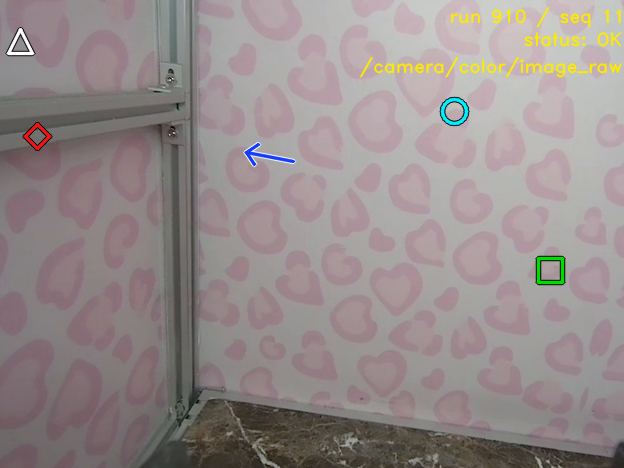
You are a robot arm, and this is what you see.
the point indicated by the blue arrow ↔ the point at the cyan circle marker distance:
27.5 centimeters
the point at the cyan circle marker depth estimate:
51.4 centimeters
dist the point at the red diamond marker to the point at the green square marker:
56.9 centimeters
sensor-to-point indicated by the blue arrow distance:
58.8 centimeters
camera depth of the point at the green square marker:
54.1 centimeters
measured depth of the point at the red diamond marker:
36.7 centimeters
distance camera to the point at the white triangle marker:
38.1 centimeters
